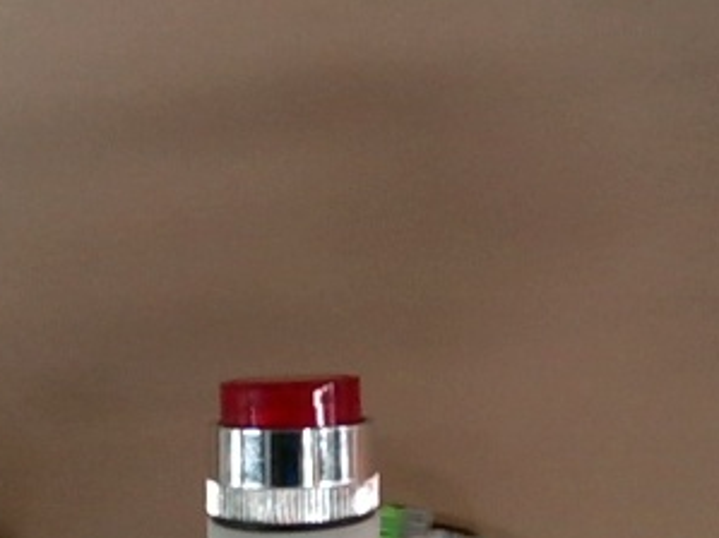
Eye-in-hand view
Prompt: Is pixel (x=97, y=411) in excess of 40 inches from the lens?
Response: Nope

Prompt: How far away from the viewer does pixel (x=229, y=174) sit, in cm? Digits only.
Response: 43.2

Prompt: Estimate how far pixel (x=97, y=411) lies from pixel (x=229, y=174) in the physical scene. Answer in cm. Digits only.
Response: 15.3

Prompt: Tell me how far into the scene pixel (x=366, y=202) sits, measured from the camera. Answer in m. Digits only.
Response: 0.426

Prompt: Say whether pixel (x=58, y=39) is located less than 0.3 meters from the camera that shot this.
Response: Nope

